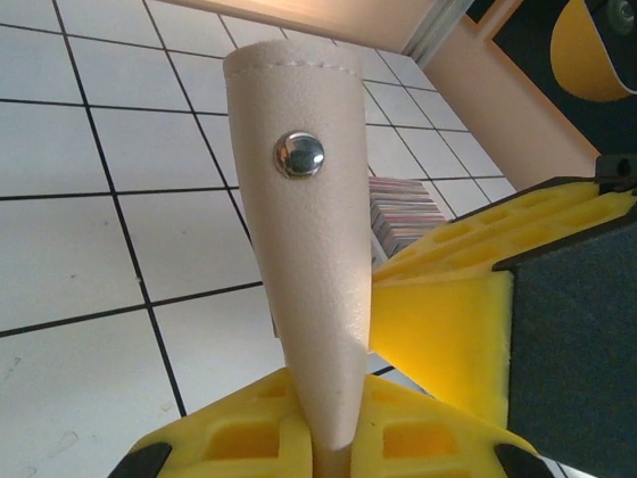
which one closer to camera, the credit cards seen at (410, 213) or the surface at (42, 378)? surface at (42, 378)
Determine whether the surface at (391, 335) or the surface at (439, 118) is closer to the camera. surface at (391, 335)
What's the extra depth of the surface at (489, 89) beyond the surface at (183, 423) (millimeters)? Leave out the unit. 707
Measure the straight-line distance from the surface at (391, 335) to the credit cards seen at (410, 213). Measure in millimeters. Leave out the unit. 329
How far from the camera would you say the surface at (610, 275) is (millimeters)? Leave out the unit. 82
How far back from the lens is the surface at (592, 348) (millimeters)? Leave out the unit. 85
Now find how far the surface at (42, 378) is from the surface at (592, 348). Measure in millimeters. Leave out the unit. 274
